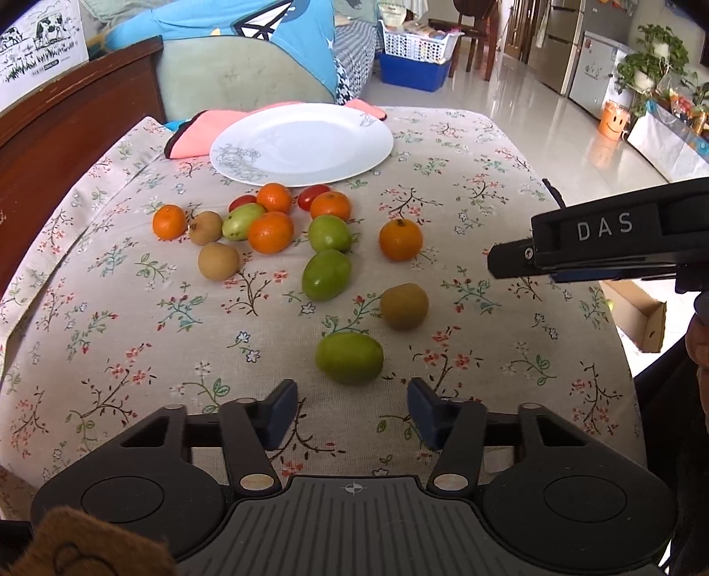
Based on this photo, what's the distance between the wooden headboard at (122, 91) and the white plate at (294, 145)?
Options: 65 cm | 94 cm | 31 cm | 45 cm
31 cm
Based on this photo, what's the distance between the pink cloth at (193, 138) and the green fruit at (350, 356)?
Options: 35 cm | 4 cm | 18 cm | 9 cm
35 cm
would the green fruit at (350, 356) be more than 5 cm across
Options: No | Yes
No
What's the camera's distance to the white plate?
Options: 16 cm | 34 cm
34 cm
